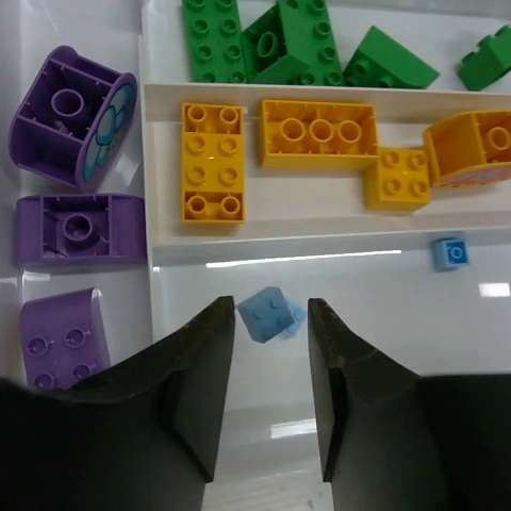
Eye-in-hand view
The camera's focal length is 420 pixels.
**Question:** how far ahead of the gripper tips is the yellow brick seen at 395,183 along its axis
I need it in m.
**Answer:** around 0.096 metres

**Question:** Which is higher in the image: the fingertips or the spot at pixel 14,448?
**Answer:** the fingertips

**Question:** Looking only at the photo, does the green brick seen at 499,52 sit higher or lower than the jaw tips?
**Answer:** higher

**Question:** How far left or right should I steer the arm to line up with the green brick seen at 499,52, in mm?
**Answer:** 130 millimetres right

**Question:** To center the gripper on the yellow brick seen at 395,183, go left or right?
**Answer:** right

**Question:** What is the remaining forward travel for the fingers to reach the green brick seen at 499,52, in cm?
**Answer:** around 16.9 centimetres

